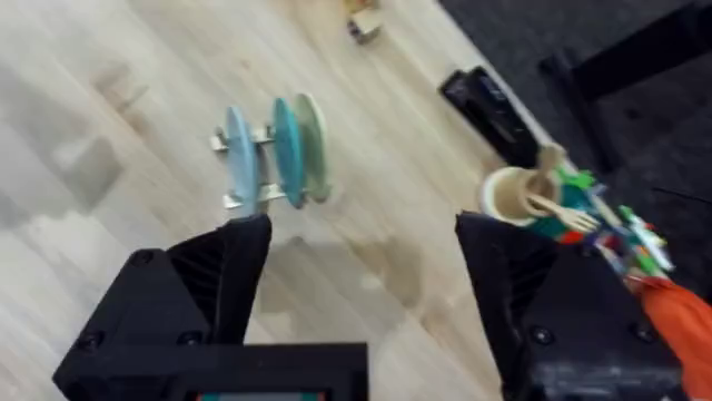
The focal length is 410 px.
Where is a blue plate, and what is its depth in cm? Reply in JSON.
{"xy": [287, 137], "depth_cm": 38.9}
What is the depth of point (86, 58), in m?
0.458
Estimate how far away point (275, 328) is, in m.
0.472
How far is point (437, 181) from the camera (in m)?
0.535
